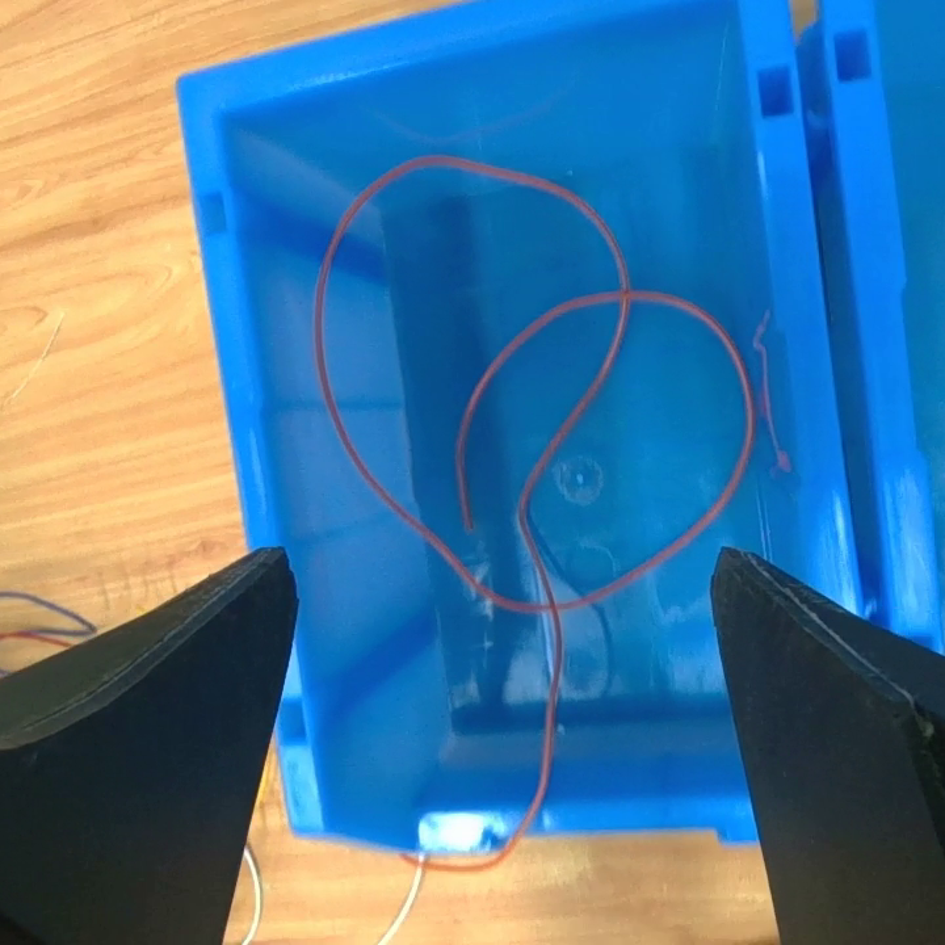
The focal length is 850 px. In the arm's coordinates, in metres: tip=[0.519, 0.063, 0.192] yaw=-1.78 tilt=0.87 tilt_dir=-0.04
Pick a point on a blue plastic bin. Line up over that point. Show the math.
Blue plastic bin: pixel (622, 96)
Spot straight below the gripper: (597, 503)
Offset right in the picture ≈ 0.014 m
Offset up in the picture ≈ 0.120 m
Picture right, in the arm's axes = (cos(yaw), sin(yaw)) = (cos(-1.78), sin(-1.78)) = (-0.208, -0.978)
Picture up, in the arm's axes = (-sin(yaw), cos(yaw)) = (0.978, -0.208)
Move = offset right * picture right + offset up * picture up = 0.014 * (-0.208, -0.978) + 0.120 * (0.978, -0.208) = (0.114, -0.039) m
Target = tip + move = (0.519, 0.063) + (0.114, -0.039) = (0.633, 0.024) m
Length of the move = sqrt(0.114^2 + (-0.039)^2) = 0.120 m
Lined up before the move (within 0.02 m)? 0.120 >= 0.02, so no
